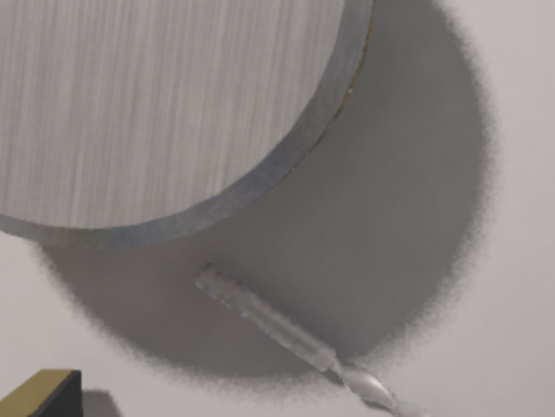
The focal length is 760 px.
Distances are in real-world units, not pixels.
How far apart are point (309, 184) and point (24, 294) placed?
6.1 cm

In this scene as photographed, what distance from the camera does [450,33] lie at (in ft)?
0.451

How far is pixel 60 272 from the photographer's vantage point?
15.4 centimetres

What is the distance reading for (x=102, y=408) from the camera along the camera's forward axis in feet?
0.517

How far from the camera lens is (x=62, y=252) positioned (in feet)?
0.503

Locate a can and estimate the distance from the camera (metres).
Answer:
(116, 17), 0.109 metres

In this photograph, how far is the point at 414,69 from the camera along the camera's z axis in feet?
0.457

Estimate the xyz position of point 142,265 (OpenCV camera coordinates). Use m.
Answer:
(-0.026, 0.011, 0.152)

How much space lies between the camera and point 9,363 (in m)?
0.158

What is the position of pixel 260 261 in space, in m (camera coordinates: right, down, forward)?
(-0.003, 0.010, 0.149)

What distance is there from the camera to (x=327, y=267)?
5.80 inches

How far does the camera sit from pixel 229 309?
0.495 feet
